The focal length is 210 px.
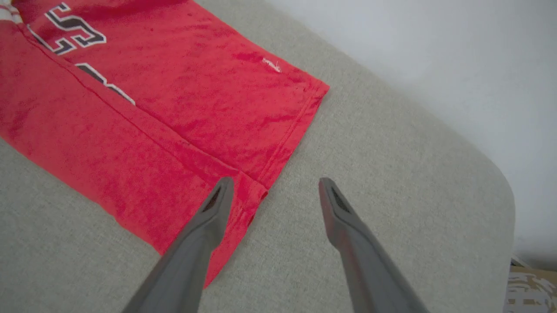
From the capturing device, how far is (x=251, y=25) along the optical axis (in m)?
0.286

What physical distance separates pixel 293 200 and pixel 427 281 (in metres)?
0.177

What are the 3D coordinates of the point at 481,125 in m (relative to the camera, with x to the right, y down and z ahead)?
(0.365, -0.054, 0.370)

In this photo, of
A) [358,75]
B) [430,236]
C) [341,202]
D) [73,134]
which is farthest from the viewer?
[358,75]

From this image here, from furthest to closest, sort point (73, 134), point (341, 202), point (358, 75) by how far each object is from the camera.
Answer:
point (358, 75) → point (73, 134) → point (341, 202)

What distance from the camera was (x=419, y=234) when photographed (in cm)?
24.3

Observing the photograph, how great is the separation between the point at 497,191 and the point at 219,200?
1.383ft

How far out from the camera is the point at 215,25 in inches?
10.37

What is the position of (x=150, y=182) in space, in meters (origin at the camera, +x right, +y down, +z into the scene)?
(-0.113, 0.024, 0.191)

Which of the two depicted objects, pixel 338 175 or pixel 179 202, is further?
pixel 338 175

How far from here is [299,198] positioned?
21.8 centimetres

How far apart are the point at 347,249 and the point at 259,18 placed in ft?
1.050

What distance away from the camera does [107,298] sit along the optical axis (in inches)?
6.62

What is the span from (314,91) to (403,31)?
0.189m

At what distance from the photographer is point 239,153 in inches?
8.50

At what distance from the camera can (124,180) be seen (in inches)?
7.29

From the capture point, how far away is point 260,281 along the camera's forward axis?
0.192m

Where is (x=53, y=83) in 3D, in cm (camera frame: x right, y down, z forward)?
(-21.4, -6.9, 19.5)

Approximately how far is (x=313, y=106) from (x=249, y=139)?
0.090 meters

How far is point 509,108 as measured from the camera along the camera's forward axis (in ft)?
1.048

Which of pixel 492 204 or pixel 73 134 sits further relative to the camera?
pixel 492 204

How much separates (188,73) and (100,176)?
13.1cm

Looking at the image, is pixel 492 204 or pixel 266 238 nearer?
pixel 266 238
